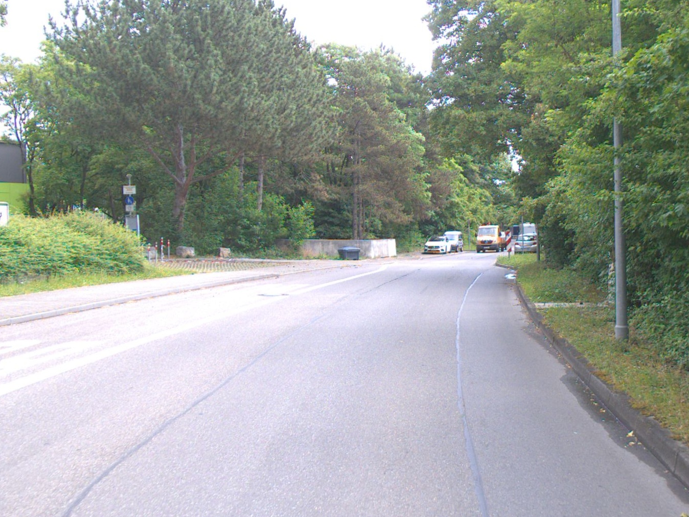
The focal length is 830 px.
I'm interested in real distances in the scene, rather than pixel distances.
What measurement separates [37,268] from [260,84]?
64.3 ft

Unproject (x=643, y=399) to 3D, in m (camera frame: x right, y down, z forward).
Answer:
(2.48, 1.11, 6.73)

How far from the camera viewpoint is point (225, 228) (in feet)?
143

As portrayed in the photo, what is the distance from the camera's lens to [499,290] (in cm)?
2217

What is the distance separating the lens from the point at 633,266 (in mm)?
11777

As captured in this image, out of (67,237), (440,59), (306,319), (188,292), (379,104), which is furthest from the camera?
(379,104)

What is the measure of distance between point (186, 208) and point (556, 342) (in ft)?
108

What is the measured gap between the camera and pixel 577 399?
755cm

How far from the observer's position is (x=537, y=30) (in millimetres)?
11172

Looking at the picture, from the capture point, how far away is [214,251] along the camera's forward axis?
1654 inches

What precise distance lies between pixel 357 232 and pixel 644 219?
45843 millimetres

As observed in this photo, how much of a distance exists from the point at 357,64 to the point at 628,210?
4620 centimetres

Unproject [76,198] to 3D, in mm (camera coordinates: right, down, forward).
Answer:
(-17054, -3698, 54008)

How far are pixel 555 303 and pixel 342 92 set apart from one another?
130 ft

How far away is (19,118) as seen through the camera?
2433 inches

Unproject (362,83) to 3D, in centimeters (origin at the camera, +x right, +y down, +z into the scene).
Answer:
(117, -1073, 5286)

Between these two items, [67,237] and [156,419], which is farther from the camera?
[67,237]

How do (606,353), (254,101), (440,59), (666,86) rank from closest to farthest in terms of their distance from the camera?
(666,86), (606,353), (440,59), (254,101)

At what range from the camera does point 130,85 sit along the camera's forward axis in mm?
35368

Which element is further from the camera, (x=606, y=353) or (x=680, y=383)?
(x=606, y=353)

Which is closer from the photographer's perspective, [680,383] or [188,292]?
[680,383]

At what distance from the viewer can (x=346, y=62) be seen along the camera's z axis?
2437 inches

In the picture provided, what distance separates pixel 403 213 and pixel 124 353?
4458cm
